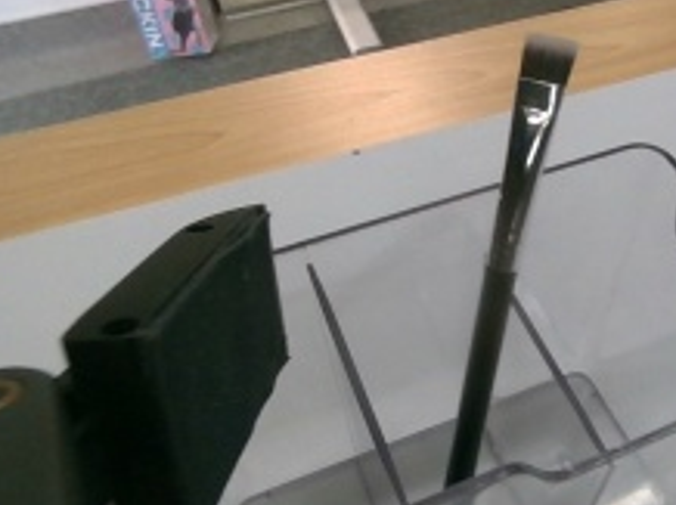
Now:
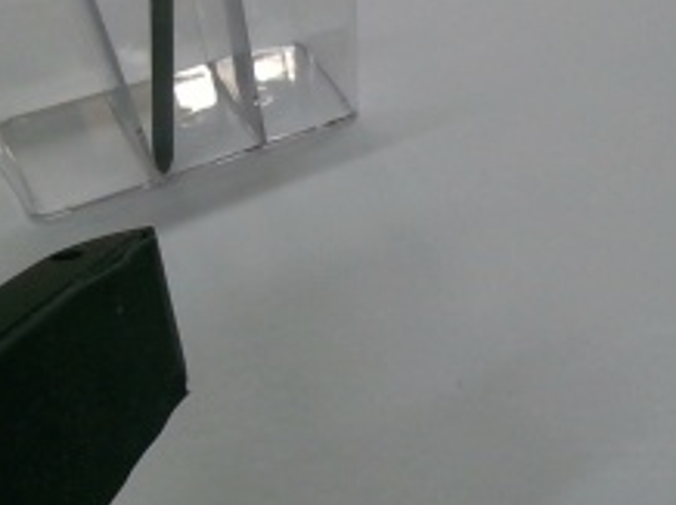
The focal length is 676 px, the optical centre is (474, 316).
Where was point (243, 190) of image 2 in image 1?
out of view
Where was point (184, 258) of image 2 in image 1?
out of view
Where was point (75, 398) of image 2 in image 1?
on the gripper
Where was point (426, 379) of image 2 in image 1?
out of view
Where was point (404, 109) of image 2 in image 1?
out of view
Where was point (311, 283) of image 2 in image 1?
out of view
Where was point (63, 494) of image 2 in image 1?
on the gripper
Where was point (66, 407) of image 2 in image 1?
on the gripper
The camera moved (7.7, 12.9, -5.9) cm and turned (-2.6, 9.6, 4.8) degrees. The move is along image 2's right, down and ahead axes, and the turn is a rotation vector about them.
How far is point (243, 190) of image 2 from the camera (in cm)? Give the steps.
Same point in image 1: out of view, so can't triangulate
Estimated depth ~ 24.8 cm
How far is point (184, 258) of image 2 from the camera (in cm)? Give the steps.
Same point in image 1: out of view, so can't triangulate
Estimated depth ~ 22.8 cm
